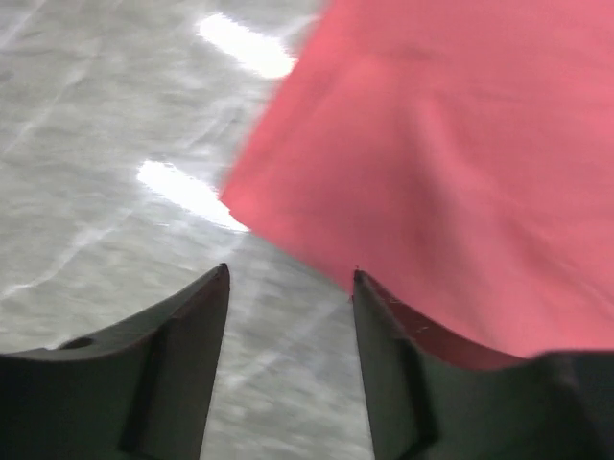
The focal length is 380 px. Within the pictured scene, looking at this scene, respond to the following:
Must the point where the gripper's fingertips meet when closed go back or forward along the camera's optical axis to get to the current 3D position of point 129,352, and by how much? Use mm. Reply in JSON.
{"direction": "back", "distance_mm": 80}

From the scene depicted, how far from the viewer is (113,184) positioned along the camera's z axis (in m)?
0.22

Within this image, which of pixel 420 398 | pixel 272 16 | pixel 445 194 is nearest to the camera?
pixel 420 398

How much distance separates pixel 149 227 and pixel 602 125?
0.27 meters

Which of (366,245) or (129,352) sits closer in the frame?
(129,352)

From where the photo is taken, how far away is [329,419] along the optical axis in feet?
0.86

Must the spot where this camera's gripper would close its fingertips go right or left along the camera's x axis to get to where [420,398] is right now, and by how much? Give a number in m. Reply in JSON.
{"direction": "right", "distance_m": 0.025}

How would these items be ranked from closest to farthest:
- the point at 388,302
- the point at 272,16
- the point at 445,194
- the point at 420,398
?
1. the point at 420,398
2. the point at 388,302
3. the point at 272,16
4. the point at 445,194

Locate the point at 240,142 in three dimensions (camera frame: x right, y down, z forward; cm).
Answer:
(-3.7, -5.1, 21.0)

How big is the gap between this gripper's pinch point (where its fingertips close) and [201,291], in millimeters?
43

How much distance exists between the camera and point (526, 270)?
9.13 inches

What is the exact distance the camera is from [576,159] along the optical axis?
8.39 inches

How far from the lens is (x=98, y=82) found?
0.20 metres

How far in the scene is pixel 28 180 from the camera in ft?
0.71

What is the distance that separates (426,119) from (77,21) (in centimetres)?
19.2

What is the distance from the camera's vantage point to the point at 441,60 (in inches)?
7.83

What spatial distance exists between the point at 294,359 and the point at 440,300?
0.338 ft

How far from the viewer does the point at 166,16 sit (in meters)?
0.19

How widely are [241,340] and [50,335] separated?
0.13 metres

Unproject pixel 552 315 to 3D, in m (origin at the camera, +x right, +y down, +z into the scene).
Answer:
(0.160, 0.054, 0.240)

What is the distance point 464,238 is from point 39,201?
254 mm

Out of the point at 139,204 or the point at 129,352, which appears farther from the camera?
the point at 139,204

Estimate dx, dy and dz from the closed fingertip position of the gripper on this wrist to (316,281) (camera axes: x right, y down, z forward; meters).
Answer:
(0.012, 0.013, 0.085)

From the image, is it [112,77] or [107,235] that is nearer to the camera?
[112,77]

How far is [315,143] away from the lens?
210mm

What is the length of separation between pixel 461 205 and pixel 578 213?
71mm

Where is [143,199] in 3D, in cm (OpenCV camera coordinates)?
(-9.5, -1.9, 21.9)
